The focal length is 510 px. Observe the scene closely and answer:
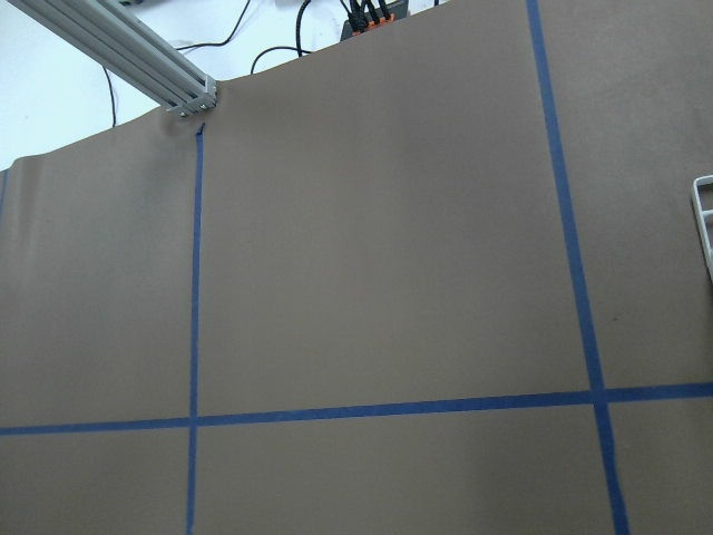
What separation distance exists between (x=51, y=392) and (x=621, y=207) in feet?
2.206

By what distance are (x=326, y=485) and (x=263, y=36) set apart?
0.643 meters

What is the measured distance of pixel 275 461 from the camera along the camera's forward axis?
1.606 feet

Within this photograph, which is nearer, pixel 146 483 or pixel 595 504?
pixel 595 504

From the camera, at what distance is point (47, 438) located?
63.1cm

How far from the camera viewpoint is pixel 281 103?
593 millimetres

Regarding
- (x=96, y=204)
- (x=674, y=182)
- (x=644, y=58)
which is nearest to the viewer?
(x=674, y=182)

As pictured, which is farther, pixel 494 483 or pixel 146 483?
pixel 146 483

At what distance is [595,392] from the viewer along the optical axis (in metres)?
0.389

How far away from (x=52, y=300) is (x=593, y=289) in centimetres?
65.7

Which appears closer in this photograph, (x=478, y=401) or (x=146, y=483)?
(x=478, y=401)

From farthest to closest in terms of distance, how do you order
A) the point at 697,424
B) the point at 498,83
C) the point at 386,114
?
the point at 386,114 > the point at 498,83 > the point at 697,424

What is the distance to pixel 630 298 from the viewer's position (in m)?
0.394

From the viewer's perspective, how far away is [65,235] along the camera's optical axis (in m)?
0.708

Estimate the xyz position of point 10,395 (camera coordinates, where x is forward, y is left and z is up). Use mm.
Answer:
(680, 460, -172)

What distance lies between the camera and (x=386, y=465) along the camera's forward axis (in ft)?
1.457

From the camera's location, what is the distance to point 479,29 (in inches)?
19.86

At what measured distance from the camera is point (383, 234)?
19.58 inches

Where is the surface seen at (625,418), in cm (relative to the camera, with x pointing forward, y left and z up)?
(37.6, -19.6, -11.2)

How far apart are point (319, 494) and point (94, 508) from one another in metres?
0.288

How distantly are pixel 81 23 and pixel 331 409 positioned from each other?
44.0 cm

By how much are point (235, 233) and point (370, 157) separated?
0.175 metres

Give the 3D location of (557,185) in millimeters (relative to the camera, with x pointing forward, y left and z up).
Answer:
(438, -170, 68)
